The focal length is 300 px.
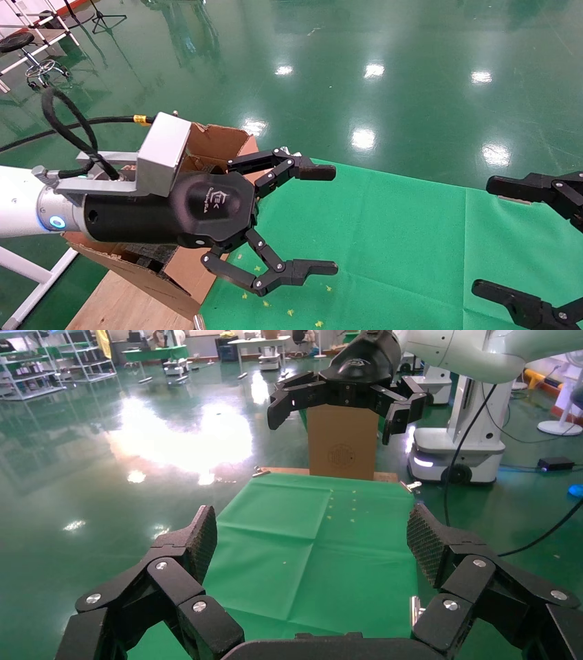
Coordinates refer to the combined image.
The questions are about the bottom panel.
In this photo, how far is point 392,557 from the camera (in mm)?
822

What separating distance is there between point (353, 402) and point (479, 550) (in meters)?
0.258

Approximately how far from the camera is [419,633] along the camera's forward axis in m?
0.075

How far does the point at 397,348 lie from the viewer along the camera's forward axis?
1.268 feet

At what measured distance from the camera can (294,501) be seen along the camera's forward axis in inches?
41.90

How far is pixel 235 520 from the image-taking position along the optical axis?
3.205 feet

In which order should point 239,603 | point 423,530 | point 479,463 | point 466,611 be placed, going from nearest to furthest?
point 466,611
point 423,530
point 239,603
point 479,463

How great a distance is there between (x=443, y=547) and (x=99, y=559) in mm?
1869

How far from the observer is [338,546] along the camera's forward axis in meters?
0.859

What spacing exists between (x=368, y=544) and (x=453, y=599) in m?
0.804

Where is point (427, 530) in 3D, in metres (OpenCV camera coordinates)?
(0.062, 0.014, 0.135)

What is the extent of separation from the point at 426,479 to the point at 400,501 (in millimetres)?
1252

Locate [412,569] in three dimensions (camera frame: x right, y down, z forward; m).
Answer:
(0.318, 0.187, 0.785)

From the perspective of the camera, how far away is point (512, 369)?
53.3 centimetres

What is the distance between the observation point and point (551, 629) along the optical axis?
0.271ft

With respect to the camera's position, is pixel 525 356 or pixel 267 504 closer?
pixel 525 356

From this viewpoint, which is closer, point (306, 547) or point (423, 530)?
point (423, 530)
